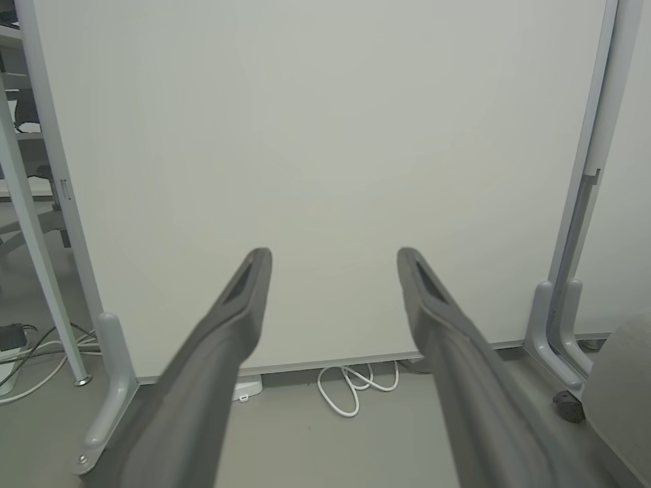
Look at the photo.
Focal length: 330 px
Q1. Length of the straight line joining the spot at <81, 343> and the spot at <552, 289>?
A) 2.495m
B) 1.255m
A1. B

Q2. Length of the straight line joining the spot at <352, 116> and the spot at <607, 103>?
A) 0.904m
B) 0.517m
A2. B

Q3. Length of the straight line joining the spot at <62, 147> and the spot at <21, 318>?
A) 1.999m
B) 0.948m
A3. B

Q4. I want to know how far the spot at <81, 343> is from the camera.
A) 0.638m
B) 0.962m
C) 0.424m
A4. B

